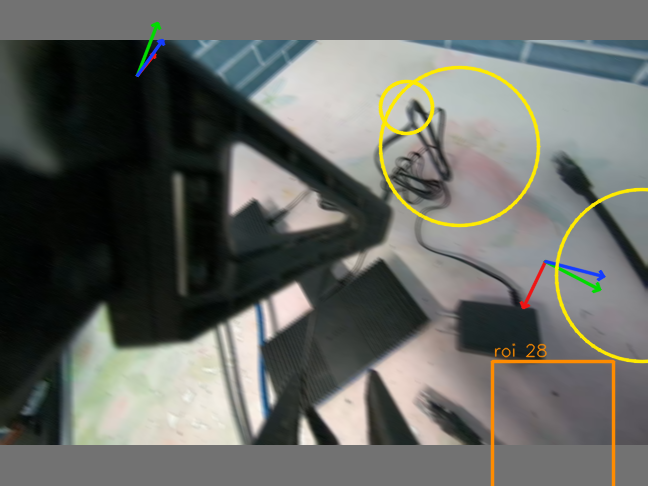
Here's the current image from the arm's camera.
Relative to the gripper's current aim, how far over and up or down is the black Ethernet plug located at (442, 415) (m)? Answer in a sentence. 0.083 metres right and 0.086 metres down should do it.
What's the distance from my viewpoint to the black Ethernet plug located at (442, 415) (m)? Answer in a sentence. Its depth is about 0.166 metres.
